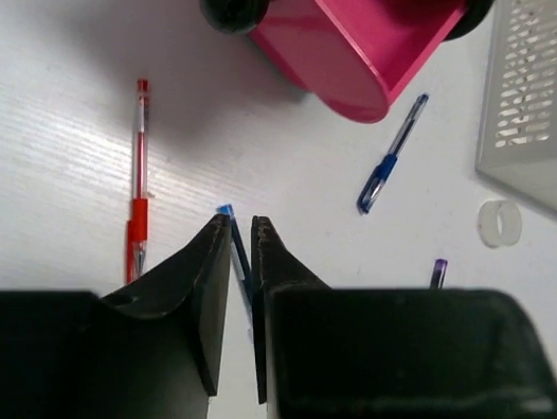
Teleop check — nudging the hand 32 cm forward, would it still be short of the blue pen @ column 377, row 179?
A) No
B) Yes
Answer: A)
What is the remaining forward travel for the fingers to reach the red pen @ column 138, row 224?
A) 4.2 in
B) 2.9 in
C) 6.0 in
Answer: B)
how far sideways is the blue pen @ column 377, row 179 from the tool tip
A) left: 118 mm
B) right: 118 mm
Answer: B)
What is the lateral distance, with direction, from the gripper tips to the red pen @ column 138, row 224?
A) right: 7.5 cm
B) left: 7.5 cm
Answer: B)
